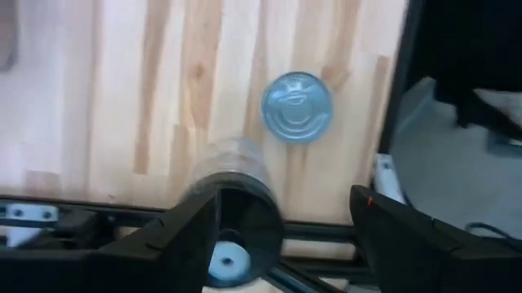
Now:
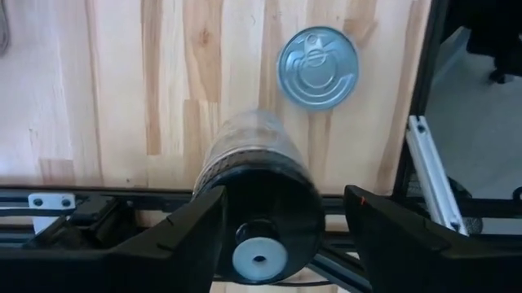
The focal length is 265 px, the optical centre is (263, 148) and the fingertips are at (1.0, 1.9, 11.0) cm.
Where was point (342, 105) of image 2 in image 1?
[317, 141]
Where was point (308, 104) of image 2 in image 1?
[287, 137]
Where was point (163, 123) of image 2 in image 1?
[152, 144]
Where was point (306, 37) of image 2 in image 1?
[288, 80]
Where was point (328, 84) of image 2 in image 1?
[305, 121]
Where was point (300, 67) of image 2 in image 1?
[281, 105]
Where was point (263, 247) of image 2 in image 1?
[231, 251]
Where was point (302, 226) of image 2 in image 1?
[265, 239]
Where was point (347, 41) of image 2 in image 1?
[324, 86]
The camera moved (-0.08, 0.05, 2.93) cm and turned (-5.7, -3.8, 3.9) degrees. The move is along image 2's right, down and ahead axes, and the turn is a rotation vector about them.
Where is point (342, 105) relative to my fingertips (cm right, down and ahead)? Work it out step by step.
Same point in image 1: (317, 141)
Lens distortion: small
Without the rotation = (317, 141) rotated by (5.7, 3.8, -3.9) degrees = (335, 110)
Disparity in x = 335 - 342 = -7 px, too small to triangulate
Depth ≈ 31.6 cm
Right of the camera = (x - centre x) × depth / focal length = (342 - 263) × 31.6 / 265 = 9.4 cm
Down from the camera = (y - centre y) × depth / focal length = (105 - 148) × 31.6 / 265 = -5.1 cm
From the fingertips = (right, down, depth) - fingertips = (9.4, -5.1, 31.6) - (1.0, 1.9, 11.0) = (8.4, -7.0, 20.6) cm
Would closing now pinch that exact spot? no
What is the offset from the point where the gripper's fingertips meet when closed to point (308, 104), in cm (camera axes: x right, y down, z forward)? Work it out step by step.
Same point in image 1: (287, 137)
Lens distortion: small
Without the rotation = (287, 137) rotated by (5.7, 3.8, -3.9) degrees = (303, 108)
Disparity in x = 303 - 308 = -5 px, too small to triangulate
Depth ≈ 28.1 cm
Right of the camera = (x - centre x) × depth / focal length = (308 - 263) × 28.1 / 265 = 4.8 cm
Down from the camera = (y - centre y) × depth / focal length = (104 - 148) × 28.1 / 265 = -4.7 cm
From the fingertips = (right, down, depth) - fingertips = (4.8, -4.7, 28.1) - (1.0, 1.9, 11.0) = (3.8, -6.6, 17.1) cm
Would closing now pinch that exact spot? no
